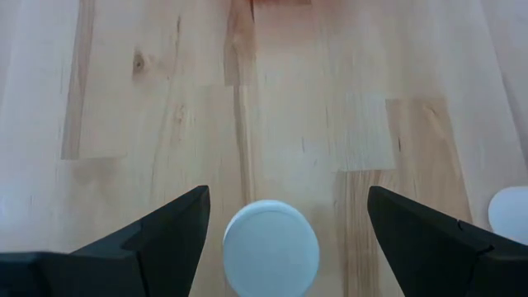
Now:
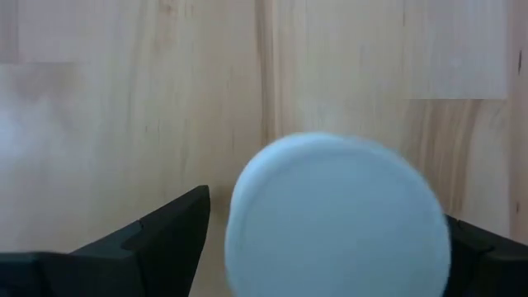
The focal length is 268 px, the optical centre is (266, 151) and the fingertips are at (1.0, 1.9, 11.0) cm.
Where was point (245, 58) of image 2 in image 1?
[229, 150]
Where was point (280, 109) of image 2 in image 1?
[253, 183]
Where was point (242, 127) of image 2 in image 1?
[228, 196]
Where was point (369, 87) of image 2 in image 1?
[309, 165]
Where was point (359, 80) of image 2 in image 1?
[303, 161]
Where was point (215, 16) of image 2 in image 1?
[210, 124]
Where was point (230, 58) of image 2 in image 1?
[220, 151]
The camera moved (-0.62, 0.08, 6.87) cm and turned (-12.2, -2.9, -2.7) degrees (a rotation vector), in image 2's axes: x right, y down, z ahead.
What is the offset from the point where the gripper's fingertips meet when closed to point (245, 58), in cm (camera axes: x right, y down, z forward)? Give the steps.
In image 1: (229, 150)
Lens distortion: small
Without the rotation = (229, 150) rotated by (12.2, 2.9, 2.7) degrees = (244, 91)
Parallax in y = 91 − 58 = 33 px
Pixels from centre = 91 − 151 = -60 px
Depth = (focal length × move down − pixels from centre × move ahead) ÷ parallax = (268 × 0.08 − (-60) × 6.87) ÷ 33 = (21.44 − (-412.2)) ÷ 33 = 433.64 ÷ 33 = 13.1 cm
Right of the camera = (x − centre x) × depth ÷ focal length = (245 − 266) × 13.1 ÷ 268 = -1.0 cm
Down from the camera = (y − centre y) × depth ÷ focal length = (58 − 151) × 13.1 ÷ 268 = -4.5 cm
From the fingertips = (right, down, depth) − fingertips = (-1.0, -4.5, 13.1) − (1.0, 1.9, 11.0) = (-2.0, -6.4, 2.1) cm
If I closed now, would that point be between the fingertips? no
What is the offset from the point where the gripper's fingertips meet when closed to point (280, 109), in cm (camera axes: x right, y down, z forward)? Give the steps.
In image 1: (253, 183)
Lens distortion: small
Without the rotation = (253, 183) rotated by (12.2, 2.9, 2.7) degrees = (266, 125)
Parallax in y = 125 − 109 = 16 px
Pixels from centre = 125 − 151 = -26 px
Depth = (focal length × move down − pixels from centre × move ahead) ÷ parallax = (268 × 0.08 − (-26) × 6.87) ÷ 16 = (21.44 − (-178.62)) ÷ 16 = 200.06 ÷ 16 = 12.5 cm
Right of the camera = (x − centre x) × depth ÷ focal length = (280 − 266) × 12.5 ÷ 268 = 0.7 cm
Down from the camera = (y − centre y) × depth ÷ focal length = (109 − 151) × 12.5 ÷ 268 = -2.0 cm
From the fingertips = (right, down, depth) − fingertips = (0.7, -2.0, 12.5) − (1.0, 1.9, 11.0) = (-0.3, -3.9, 1.5) cm
If I closed now, would that point be between the fingertips? no
